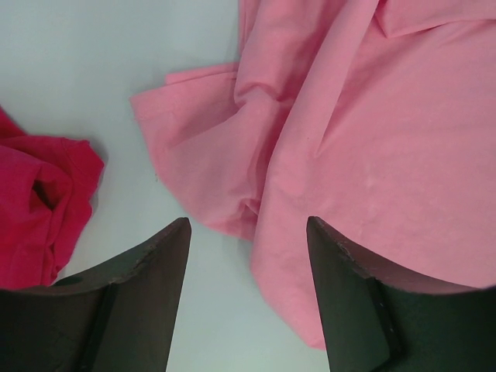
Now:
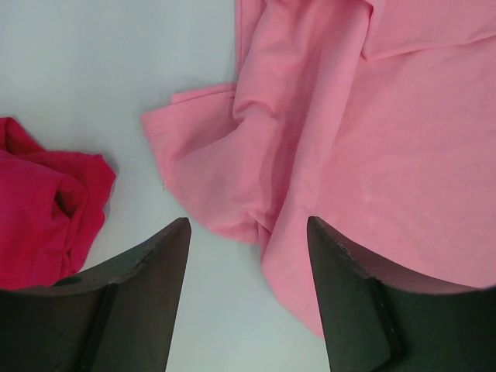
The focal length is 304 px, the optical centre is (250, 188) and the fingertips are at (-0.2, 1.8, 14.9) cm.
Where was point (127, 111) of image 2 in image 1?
[117, 93]
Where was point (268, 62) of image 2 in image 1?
[274, 38]
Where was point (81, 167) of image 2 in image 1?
[65, 154]
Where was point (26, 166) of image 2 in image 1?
[3, 152]
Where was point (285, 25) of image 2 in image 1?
out of view
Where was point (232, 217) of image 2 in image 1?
[229, 210]
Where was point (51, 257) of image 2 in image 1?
[32, 252]
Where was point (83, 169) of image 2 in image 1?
[67, 156]
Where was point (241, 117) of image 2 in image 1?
[242, 100]
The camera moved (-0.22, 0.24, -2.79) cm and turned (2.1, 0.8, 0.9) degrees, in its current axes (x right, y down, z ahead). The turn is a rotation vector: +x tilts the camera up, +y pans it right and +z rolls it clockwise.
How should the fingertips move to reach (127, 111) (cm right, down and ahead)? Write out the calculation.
Same point in image 1: (117, 93)
Lens distortion: small
Without the rotation = (117, 93) rotated by (-2.1, -0.8, -0.9) degrees = (112, 107)
Parallax in x = 112 − 127 = -15 px
Pixels from centre = 112 − 250 = -138 px
Depth = (focal length × move right − pixels from centre × move ahead) / parallax = (304 × (-0.22) − (-138) × (-2.79)) / (-15) = (-66.88 − 385.02) / (-15) = -451.9 / (-15) = 30.1 cm
Right of the camera = (x − centre x) × depth / focal length = (127 − 250) × 30.1 / 304 = -12.2 cm
Down from the camera = (y − centre y) × depth / focal length = (111 − 188) × 30.1 / 304 = -7.6 cm
Offset = (right, down, depth) − fingertips = (-12.2, -7.6, 30.1) − (-0.2, 1.8, 14.9) = (-12.0, -9.4, 15.2) cm
If I closed now, would that point be between the fingertips? no
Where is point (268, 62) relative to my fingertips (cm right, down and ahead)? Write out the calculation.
Same point in image 1: (274, 38)
Lens distortion: small
Without the rotation = (274, 38) rotated by (-2.1, -0.8, -0.9) degrees = (267, 51)
Parallax in y = 51 − 62 = -11 px
Pixels from centre = 51 − 188 = -137 px
Depth = (focal length × move down − pixels from centre × move ahead) / parallax = (304 × 0.24 − (-137) × (-2.79)) / (-11) = (72.96 − 382.23) / (-11) = -309.27 / (-11) = 28.1 cm
Right of the camera = (x − centre x) × depth / focal length = (268 − 250) × 28.1 / 304 = 1.7 cm
Down from the camera = (y − centre y) × depth / focal length = (62 − 188) × 28.1 / 304 = -11.6 cm
Offset = (right, down, depth) − fingertips = (1.7, -11.6, 28.1) − (-0.2, 1.8, 14.9) = (1.9, -13.4, 13.2) cm
If I closed now, would that point be between the fingertips? no
